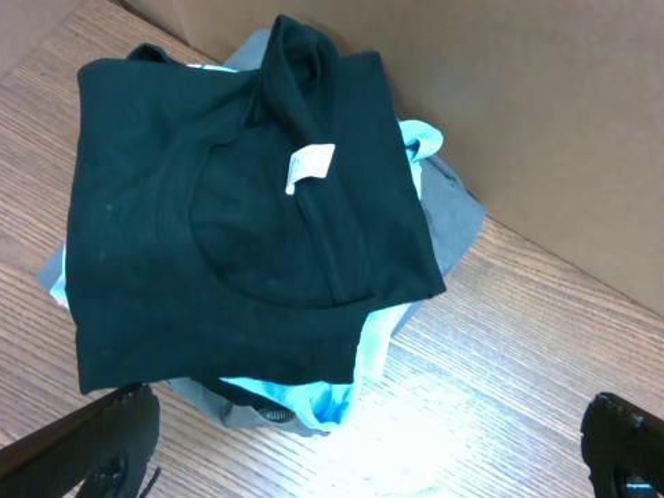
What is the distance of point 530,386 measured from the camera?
416 mm

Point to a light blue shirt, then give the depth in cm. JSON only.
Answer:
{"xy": [375, 353], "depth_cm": 30.1}

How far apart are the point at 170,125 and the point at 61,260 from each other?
5.54 inches

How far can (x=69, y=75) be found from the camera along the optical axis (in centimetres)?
46.1

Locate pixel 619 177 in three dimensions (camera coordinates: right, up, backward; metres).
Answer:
(0.211, 0.053, -0.311)

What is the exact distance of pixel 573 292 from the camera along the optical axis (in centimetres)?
44.9

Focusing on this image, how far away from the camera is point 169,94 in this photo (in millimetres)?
298

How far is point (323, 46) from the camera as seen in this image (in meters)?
0.310

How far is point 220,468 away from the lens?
37.6 cm

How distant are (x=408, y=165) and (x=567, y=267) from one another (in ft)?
0.867

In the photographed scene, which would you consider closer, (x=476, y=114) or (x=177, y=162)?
(x=177, y=162)

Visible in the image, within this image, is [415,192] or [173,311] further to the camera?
[415,192]

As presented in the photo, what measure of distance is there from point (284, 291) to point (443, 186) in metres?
0.214

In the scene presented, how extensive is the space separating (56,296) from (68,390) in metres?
0.115

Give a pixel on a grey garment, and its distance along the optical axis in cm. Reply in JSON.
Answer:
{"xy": [453, 222], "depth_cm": 40.6}

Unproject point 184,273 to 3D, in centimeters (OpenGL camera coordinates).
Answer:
(-8.4, -1.4, -26.7)

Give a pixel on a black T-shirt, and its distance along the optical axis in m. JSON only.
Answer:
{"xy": [234, 249], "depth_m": 0.271}

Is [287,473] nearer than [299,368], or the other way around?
[299,368]

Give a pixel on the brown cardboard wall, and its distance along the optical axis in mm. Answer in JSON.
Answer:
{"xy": [621, 139], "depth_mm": 280}

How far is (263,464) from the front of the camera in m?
0.379

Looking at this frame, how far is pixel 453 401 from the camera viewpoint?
1.331 feet
